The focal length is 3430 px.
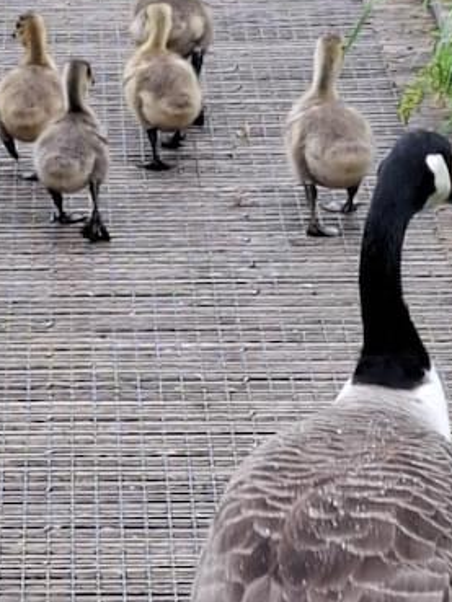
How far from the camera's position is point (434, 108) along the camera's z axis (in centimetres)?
1137

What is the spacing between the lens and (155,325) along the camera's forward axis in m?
9.47

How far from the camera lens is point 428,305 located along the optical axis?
31.6ft

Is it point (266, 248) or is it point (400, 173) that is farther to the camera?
point (266, 248)

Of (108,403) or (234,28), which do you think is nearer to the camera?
(108,403)

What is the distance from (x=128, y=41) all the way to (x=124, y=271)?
8.63ft

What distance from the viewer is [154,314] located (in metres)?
9.57

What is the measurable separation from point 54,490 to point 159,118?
275cm

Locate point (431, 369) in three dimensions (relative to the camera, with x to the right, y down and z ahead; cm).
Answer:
(44, 15, 740)

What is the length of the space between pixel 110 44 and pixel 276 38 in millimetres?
618

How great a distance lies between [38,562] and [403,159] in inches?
49.1

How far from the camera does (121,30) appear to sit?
495 inches

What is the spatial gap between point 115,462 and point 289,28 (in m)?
4.43

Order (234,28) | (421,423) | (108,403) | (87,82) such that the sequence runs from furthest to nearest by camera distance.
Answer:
(234,28), (87,82), (108,403), (421,423)

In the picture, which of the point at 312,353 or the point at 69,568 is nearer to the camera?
the point at 69,568

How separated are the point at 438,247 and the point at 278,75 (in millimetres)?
2036

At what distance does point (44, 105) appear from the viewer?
1067cm

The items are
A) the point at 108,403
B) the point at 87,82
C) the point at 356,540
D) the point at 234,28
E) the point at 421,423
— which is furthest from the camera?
the point at 234,28

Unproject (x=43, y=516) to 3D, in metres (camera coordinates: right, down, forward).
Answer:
(-0.43, 0.51, 8.09)

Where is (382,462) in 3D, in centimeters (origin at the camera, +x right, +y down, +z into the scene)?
(29, 30, 635)

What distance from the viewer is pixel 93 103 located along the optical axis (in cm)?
1173

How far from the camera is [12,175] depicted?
10857 millimetres

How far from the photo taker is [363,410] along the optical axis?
692 centimetres
